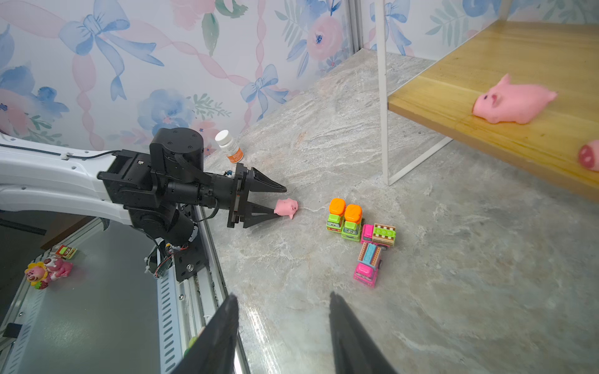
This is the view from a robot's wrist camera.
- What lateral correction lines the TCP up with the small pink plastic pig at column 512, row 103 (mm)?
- Approximately 201 millimetres to the right.
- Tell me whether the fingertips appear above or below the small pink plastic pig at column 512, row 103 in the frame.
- The fingertips appear below the small pink plastic pig at column 512, row 103 in the frame.
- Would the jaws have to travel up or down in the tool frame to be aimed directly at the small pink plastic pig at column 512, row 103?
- Go up.
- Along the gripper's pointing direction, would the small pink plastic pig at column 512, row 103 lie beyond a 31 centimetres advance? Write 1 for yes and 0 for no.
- 0
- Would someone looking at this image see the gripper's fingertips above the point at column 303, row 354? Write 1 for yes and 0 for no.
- 1.
